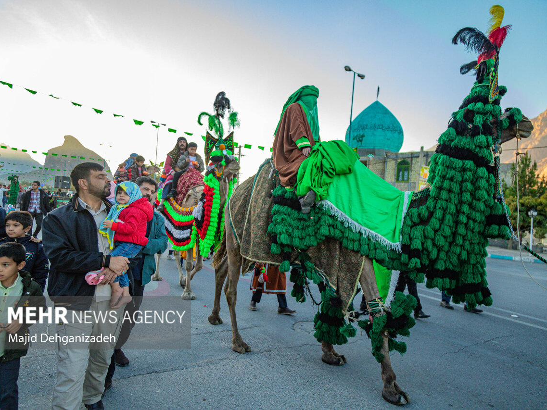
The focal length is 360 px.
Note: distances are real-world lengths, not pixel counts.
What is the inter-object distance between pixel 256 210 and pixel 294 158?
32.0 inches

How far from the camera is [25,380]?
3.18 m

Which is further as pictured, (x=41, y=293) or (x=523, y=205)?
(x=523, y=205)

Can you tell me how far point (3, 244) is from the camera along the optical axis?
259 cm

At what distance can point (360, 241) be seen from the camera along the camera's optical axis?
3.33m

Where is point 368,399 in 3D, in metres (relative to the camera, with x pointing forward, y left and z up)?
(3.17, -0.85, -1.72)

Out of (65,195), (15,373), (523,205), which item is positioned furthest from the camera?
(65,195)

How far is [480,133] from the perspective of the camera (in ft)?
10.3

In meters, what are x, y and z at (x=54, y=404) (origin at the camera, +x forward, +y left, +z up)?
(2.41, 1.44, -1.32)

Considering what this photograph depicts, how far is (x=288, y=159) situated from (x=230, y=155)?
242 cm

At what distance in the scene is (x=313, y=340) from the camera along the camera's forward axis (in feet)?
15.2

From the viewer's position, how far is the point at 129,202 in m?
2.90

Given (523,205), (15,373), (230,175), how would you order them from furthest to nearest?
(523,205) → (230,175) → (15,373)

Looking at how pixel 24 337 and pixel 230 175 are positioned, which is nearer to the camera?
pixel 24 337

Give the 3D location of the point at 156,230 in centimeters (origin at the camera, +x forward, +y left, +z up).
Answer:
(398, 129, -28)

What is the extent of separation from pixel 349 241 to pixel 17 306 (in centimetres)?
268

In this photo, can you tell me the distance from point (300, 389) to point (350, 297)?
37.4 inches

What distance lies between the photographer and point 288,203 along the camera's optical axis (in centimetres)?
385

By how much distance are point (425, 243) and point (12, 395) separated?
3311 mm

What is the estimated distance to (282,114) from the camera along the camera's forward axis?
4182mm

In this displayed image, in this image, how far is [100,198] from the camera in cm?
286

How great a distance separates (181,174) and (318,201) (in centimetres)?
439

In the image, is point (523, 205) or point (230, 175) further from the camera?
point (523, 205)
